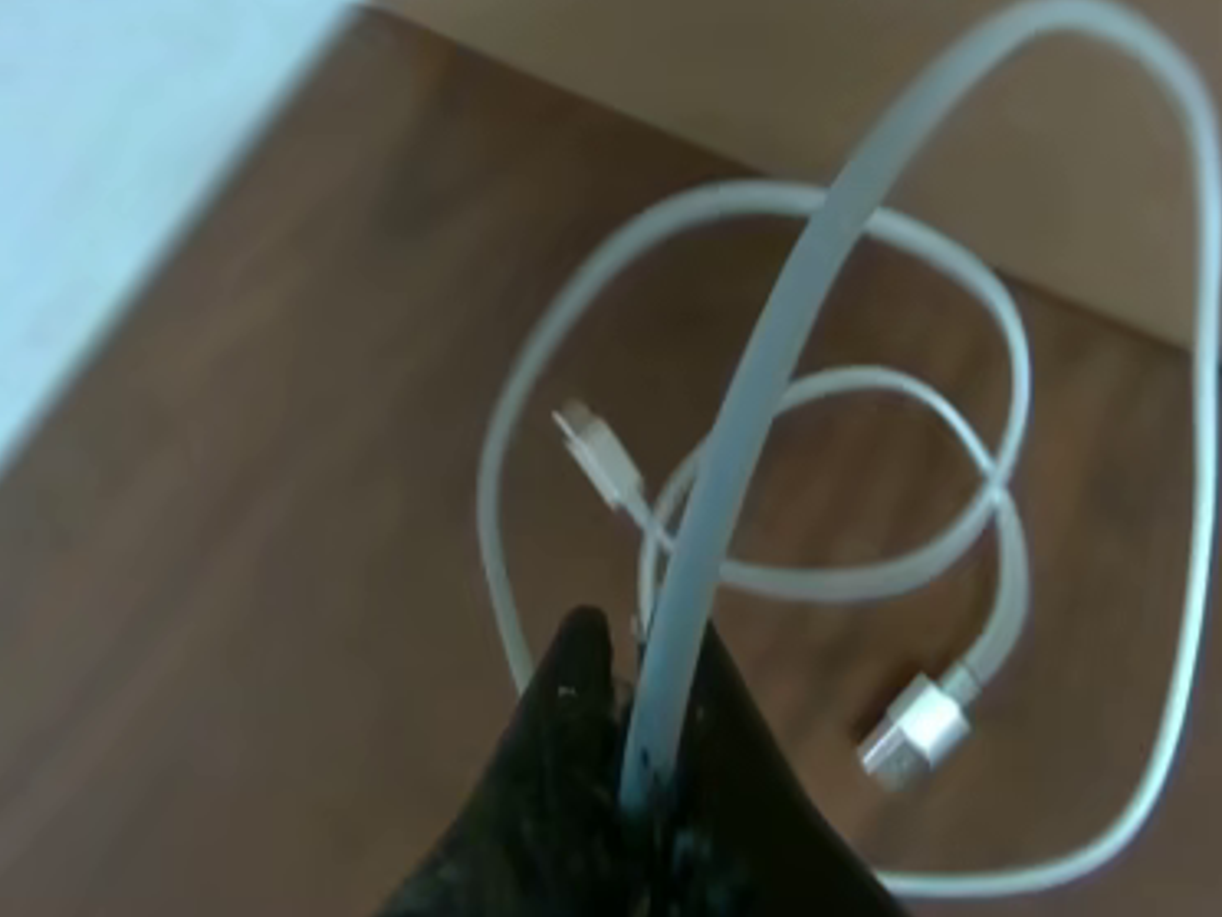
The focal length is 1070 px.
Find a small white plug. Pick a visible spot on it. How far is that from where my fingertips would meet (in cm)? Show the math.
Where the fingertips would meet: pixel (602, 719), depth ≈ 9.5 cm
Small white plug: pixel (924, 728), depth ≈ 26.6 cm
Forward = object depth - fingertip depth = 26.6 - 9.5 = 17.1 cm
Right of the fingertips ≈ 8.0 cm
Down from the fingertips ≈ 6.5 cm
Straight-line distance = √(forward² + right² + down²) = √(17.1² + 8.0² + 6.5²) = 20.0 cm
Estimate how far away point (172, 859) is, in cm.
32.5
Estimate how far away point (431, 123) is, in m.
0.41
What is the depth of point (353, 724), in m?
0.32
